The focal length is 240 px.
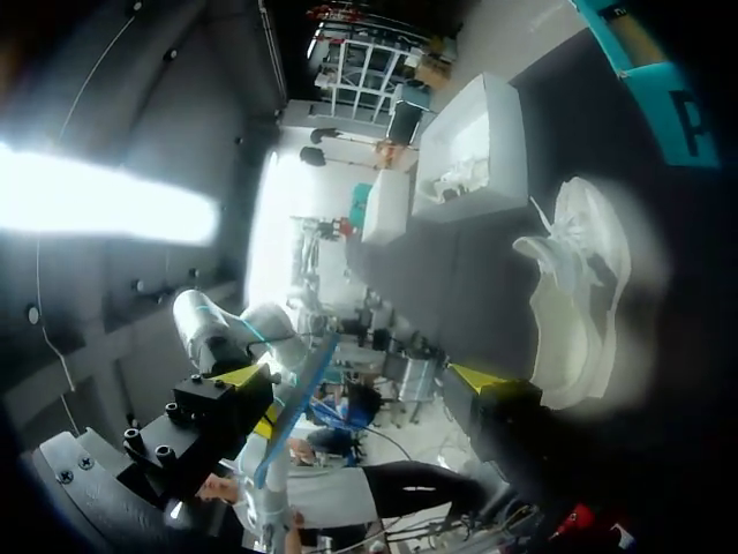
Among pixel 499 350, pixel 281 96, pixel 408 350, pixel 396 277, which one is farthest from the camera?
pixel 281 96

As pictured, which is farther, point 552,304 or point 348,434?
point 348,434

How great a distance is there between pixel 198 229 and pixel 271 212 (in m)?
1.490

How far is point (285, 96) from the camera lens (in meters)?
3.824

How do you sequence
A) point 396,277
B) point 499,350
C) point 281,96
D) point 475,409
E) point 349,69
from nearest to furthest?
1. point 475,409
2. point 499,350
3. point 396,277
4. point 349,69
5. point 281,96

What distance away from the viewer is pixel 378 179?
1.120 metres

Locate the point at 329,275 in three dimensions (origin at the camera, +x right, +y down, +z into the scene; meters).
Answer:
(-0.564, -0.056, 4.214)

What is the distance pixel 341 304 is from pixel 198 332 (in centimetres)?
395.1

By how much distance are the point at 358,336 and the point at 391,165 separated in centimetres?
314.4

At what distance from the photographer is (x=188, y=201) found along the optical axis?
2625mm

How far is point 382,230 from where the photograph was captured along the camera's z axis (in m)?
1.100

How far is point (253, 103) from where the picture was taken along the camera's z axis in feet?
10.683

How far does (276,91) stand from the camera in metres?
3.576

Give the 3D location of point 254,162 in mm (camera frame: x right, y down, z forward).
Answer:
(-2094, -2266, 4036)

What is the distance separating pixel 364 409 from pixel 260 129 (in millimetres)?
5044

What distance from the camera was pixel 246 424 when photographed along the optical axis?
0.077m

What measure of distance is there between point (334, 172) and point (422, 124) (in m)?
3.140

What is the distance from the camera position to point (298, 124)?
13.372 ft

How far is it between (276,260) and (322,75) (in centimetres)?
338.6

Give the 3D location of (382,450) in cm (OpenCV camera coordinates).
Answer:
(30.6, 254.9, 295.3)

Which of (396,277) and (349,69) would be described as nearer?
(396,277)

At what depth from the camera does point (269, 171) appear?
160.77 inches

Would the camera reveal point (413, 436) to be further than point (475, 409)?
Yes
